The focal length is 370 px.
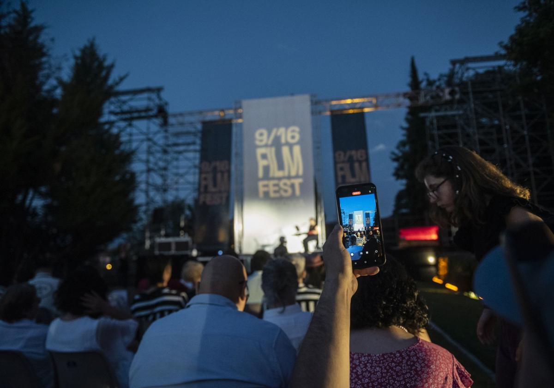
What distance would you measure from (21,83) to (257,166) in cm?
679

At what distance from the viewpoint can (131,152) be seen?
1327 cm

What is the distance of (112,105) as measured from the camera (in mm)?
16031

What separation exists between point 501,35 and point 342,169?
519 centimetres

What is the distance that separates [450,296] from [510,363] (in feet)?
24.4

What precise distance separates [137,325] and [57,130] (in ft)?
33.4

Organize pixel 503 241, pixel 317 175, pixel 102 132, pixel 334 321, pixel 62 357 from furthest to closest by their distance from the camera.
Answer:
pixel 102 132
pixel 317 175
pixel 62 357
pixel 334 321
pixel 503 241

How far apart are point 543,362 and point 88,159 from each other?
1282 cm

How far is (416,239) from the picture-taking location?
11.4m

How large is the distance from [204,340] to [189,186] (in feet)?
58.0

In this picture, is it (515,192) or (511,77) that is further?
(511,77)

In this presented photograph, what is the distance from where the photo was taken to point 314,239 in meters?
9.57

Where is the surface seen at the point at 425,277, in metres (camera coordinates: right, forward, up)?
(3.88, 9.60, -2.19)

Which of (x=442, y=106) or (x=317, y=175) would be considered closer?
(x=317, y=175)

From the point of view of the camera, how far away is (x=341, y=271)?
782 millimetres

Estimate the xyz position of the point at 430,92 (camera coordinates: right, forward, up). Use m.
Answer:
(5.15, 12.32, 3.41)

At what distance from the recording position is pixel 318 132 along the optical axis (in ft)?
39.0

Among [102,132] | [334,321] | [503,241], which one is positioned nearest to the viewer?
[503,241]

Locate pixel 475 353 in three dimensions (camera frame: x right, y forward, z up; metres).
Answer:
(2.33, 4.31, -1.87)

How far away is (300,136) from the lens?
10.9 metres

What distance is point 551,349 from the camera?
334 mm

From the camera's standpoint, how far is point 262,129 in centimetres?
1110

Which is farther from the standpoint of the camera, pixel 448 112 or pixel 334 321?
pixel 448 112
